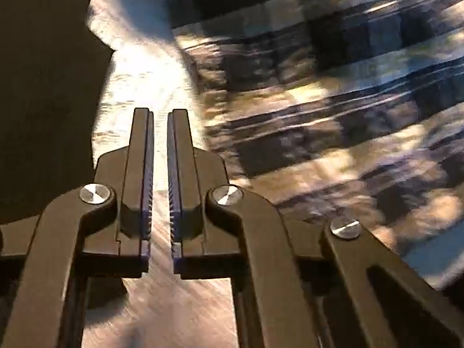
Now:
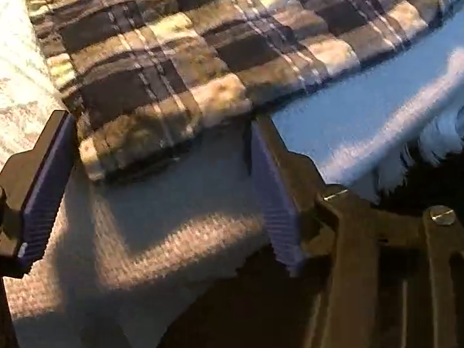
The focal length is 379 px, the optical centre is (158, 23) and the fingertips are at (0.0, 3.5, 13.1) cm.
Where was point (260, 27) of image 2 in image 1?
[401, 176]
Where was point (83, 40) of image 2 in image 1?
[260, 166]
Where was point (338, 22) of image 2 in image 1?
[452, 176]
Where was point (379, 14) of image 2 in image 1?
out of view
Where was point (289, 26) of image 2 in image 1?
[421, 177]
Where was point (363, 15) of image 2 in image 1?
out of view
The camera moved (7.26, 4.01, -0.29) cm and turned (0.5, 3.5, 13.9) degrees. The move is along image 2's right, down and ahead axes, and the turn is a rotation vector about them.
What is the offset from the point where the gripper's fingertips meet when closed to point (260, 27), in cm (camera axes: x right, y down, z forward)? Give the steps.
Same point in image 1: (401, 176)
Lens distortion: too large to triangulate
Depth ≈ 13.9 cm
Right of the camera ≈ 3.9 cm
Down from the camera ≈ 0.2 cm
Offset = (right, down, depth) − fingertips = (3.9, 0.2, 13.9) − (0.0, 3.5, 13.1) = (3.9, -3.3, 0.8) cm
Between the fingers? no
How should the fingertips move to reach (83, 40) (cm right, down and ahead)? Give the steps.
Same point in image 1: (260, 166)
Lens distortion: large, but it has little effect on this depth
Without the rotation = (260, 166) rotated by (-0.5, -3.5, -13.9) degrees = (267, 142)
Disparity in x = 267 − 83 = 184 px
Pixels from centre = 267 − 158 = 109 px
Depth = (focal length × move right − pixels from centre × move ahead) ÷ disparity = (379 × 7.26 − 109 × (-0.29)) ÷ 184 = (2751.54 − (-31.61)) ÷ 184 = 2783.15 ÷ 184 = 15.1 cm
Right of the camera = (x − centre x) × depth ÷ focal length = (83 − 158) × 15.1 ÷ 379 = -3.0 cm
Down from the camera = (y − centre y) × depth ÷ focal length = (40 − 23) × 15.1 ÷ 379 = 0.7 cm
Offset = (right, down, depth) − fingertips = (-3.0, 0.7, 15.1) − (0.0, 3.5, 13.1) = (-3.0, -2.8, 2.0) cm
Between the fingers? no
